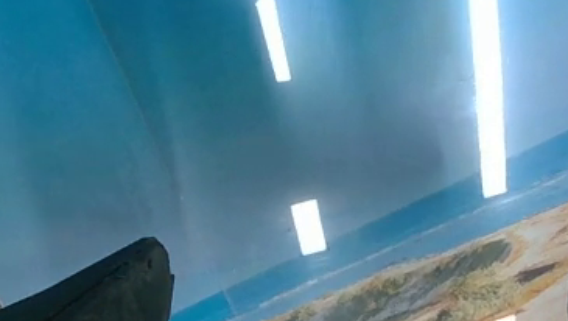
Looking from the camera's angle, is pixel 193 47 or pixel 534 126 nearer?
pixel 193 47

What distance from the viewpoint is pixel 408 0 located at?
0.155 meters

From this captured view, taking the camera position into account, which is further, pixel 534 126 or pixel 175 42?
pixel 534 126

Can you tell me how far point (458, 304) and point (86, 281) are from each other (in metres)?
0.108

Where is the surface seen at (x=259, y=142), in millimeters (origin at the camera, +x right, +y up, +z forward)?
(-5, 4, 161)

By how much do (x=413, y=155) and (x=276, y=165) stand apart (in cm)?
3.5

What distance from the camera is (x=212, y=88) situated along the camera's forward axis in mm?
155

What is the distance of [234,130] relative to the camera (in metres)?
0.159

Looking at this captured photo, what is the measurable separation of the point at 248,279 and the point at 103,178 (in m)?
0.043

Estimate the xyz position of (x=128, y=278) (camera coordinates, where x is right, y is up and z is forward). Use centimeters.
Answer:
(-2.8, -2.2, 12.8)

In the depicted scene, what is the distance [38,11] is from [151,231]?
54mm

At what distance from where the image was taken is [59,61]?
0.486 ft

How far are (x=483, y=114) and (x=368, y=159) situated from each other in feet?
0.105

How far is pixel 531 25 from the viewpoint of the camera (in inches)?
6.37

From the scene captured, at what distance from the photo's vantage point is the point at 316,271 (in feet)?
0.578

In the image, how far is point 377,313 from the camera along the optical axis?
0.604 ft

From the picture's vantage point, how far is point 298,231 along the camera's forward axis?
0.562 ft

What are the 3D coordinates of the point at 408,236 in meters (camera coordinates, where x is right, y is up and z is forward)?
(0.034, -0.020, 0.177)

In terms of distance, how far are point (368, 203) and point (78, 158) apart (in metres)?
0.069

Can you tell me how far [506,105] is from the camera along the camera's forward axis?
168mm
